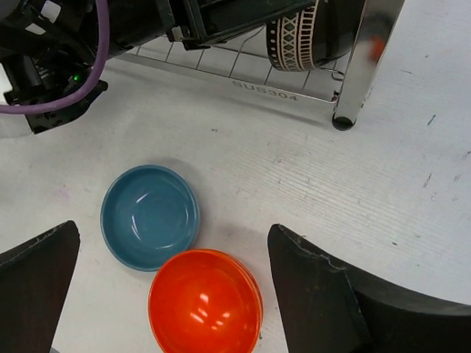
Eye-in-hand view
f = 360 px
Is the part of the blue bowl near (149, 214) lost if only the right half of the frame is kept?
yes
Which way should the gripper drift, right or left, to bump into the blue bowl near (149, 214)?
left
